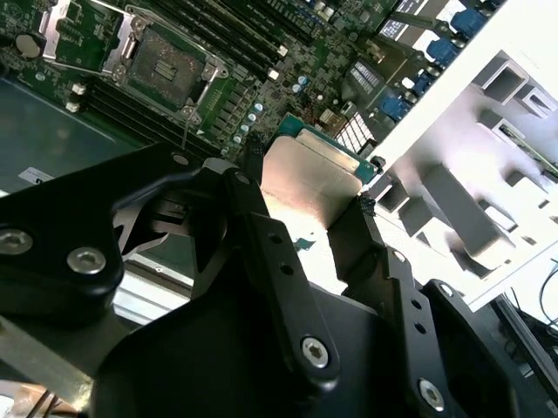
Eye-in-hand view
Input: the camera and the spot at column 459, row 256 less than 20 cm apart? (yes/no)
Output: no
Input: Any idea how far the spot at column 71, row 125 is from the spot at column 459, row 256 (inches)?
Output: 18.9 in
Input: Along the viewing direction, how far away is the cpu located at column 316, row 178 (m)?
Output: 0.146 m
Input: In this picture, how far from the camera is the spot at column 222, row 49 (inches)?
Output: 12.5 in
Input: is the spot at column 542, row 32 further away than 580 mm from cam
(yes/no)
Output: no
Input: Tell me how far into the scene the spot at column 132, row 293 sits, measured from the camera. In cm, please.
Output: 51.9 cm
